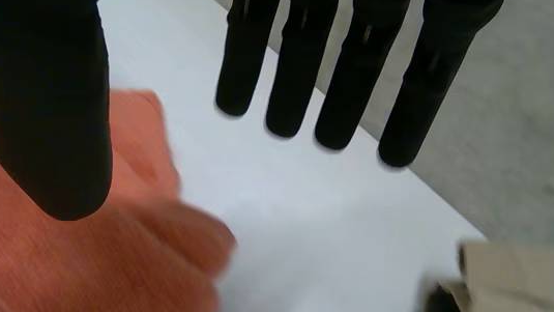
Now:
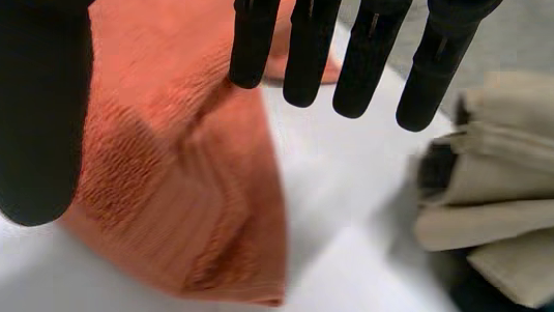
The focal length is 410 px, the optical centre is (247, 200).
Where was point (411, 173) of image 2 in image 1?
[419, 304]
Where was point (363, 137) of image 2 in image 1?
[378, 271]
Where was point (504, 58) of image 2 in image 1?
[510, 163]
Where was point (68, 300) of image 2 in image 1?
out of view
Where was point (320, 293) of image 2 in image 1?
out of view
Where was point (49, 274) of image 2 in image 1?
out of view
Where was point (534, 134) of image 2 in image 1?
out of view
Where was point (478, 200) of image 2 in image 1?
out of view
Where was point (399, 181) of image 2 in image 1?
out of view
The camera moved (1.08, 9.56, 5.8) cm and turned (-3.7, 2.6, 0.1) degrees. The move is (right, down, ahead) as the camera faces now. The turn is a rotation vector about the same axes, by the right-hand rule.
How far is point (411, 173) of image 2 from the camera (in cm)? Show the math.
Same point in image 1: (419, 304)
Lens distortion: small
Without the rotation = (419, 304) rotated by (3.7, -2.6, -0.1) degrees = (395, 274)
Parallax in y = 274 - 173 = 101 px
Pixels from centre = 274 - 200 = 74 px
Depth = (focal length * move down - pixels from centre * move ahead) / parallax = (410 * 9.56 - 74 * 5.8) / 101 = (3919.6 - 429.2) / 101 = 3490.4 / 101 = 34.6 cm
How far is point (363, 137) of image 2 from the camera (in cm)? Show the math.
Same point in image 1: (378, 271)
Lens distortion: small
Without the rotation = (378, 271) rotated by (3.7, -2.6, -0.1) degrees = (357, 243)
Parallax in y = 243 - 137 = 106 px
Pixels from centre = 243 - 200 = 43 px
Depth = (focal length * move down - pixels from centre * move ahead) / parallax = (410 * 9.56 - 43 * 5.8) / 106 = (3919.6 - 249.4) / 106 = 3670.2 / 106 = 34.6 cm
